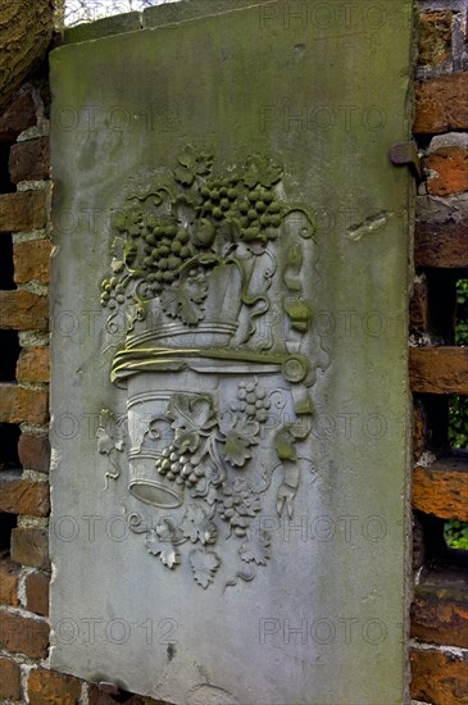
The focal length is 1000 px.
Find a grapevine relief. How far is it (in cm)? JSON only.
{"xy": [209, 362], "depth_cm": 105.4}
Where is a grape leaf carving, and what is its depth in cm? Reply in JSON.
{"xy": [162, 546], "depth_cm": 108.5}
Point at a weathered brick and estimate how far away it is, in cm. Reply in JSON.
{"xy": [441, 104], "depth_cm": 103.2}
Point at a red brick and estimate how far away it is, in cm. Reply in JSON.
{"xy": [441, 612], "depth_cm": 104.2}
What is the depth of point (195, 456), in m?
1.06
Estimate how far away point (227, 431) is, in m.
1.05
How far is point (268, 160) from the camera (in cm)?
103.8
